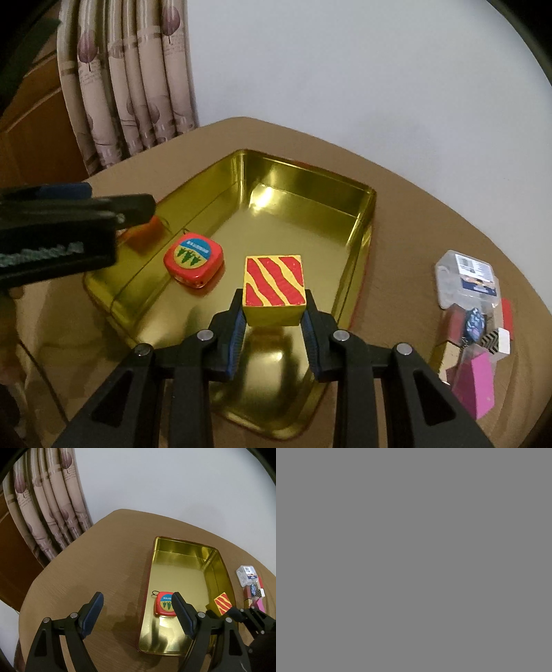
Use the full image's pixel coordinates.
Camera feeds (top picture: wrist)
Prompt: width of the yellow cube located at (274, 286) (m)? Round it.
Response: I'd say 0.03 metres.

